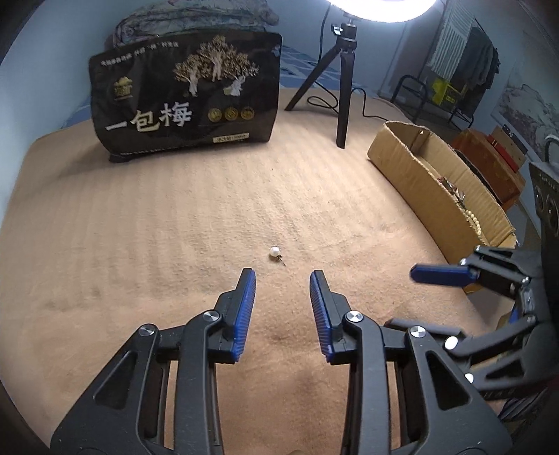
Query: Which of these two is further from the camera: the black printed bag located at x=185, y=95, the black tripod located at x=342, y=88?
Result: The black tripod is the farther one.
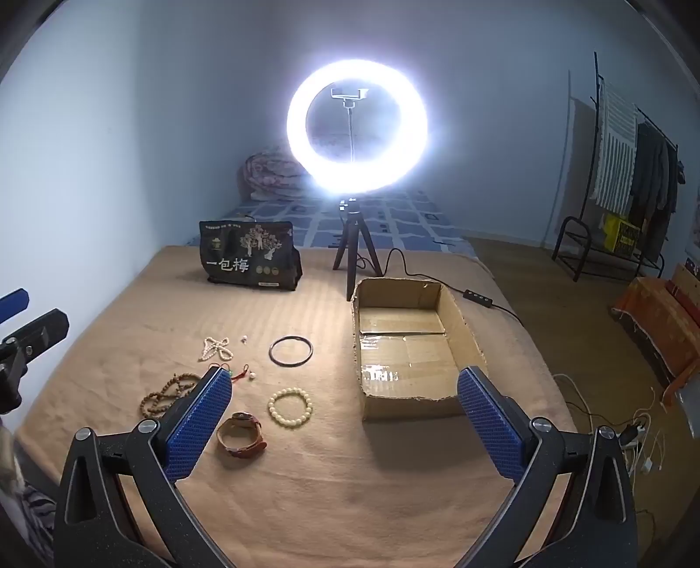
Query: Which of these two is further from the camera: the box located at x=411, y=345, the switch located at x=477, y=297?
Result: The switch is the farther one.
